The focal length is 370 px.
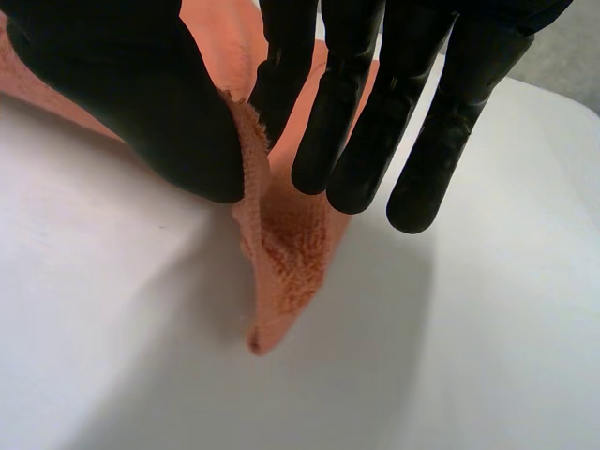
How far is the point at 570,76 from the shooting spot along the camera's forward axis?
1.856 feet

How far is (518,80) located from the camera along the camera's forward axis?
0.59 m

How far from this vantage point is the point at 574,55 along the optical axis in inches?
21.69

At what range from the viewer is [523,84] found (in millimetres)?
559
